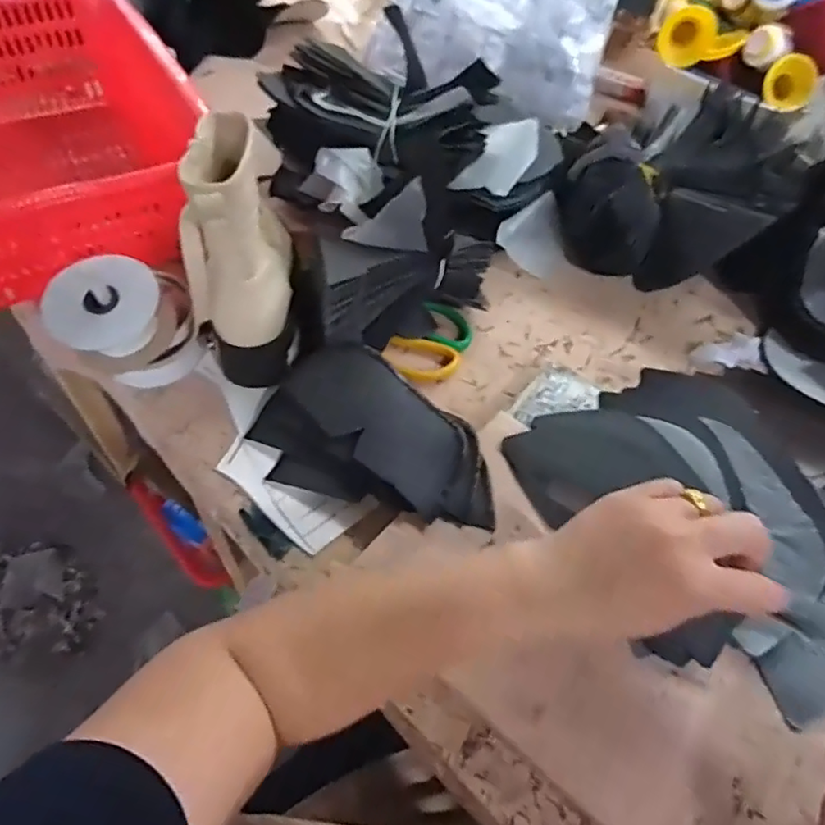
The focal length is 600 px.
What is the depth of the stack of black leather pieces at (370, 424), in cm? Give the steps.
Opposite edges: (246, 436), (492, 501)
Physical size ≈ 22.3 cm
Size in pixels = √((492 − 246)² + (501 − 436)²) = 254 px
Distance = focal length × physical size ÷ size in pixels = 600 × 22.3 ÷ 254 = 52.7 cm
